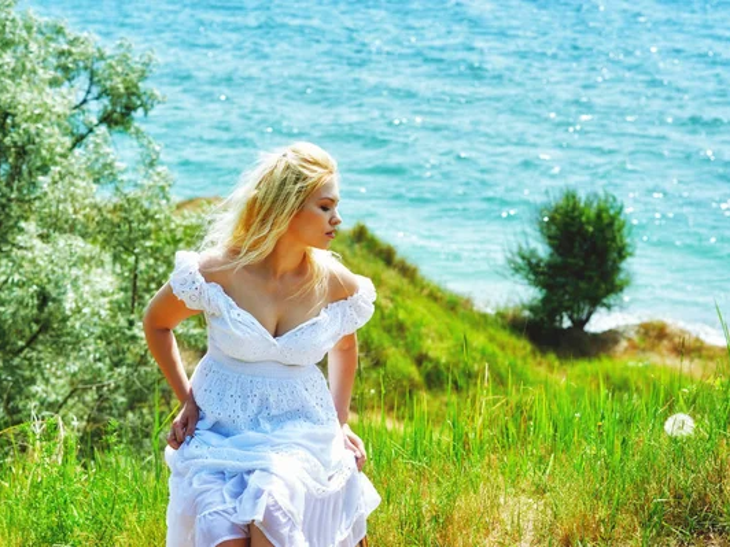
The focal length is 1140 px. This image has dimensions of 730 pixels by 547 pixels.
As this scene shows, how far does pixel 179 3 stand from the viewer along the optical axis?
3682 cm

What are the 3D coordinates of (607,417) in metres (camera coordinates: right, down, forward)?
(0.91, 0.54, 4.32)

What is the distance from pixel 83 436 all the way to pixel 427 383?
15.9 feet

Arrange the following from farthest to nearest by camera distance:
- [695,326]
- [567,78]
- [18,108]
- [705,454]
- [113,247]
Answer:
[567,78]
[695,326]
[113,247]
[18,108]
[705,454]

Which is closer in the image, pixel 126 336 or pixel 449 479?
pixel 449 479

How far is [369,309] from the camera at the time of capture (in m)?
3.60

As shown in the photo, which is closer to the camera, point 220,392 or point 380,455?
point 220,392

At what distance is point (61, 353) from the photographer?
31.1 ft

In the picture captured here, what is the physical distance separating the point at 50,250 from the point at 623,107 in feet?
73.1

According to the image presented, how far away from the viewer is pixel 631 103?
2899 cm

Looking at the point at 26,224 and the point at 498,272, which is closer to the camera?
the point at 26,224

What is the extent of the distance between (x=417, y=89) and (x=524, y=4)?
9.01 m

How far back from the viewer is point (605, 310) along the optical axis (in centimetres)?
1721

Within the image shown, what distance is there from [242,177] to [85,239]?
24.5 ft

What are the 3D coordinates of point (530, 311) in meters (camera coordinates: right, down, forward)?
(2.34, 0.54, 16.24)

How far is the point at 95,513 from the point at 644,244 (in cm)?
1778

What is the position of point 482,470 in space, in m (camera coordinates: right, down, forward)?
(0.44, 0.74, 4.30)

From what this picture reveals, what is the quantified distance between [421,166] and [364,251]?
27.4ft

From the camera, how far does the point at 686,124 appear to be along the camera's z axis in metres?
27.6

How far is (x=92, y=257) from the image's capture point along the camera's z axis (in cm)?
988

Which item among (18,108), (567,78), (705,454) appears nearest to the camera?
(705,454)

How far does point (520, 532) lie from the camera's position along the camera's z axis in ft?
12.8

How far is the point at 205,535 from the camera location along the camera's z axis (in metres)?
3.10
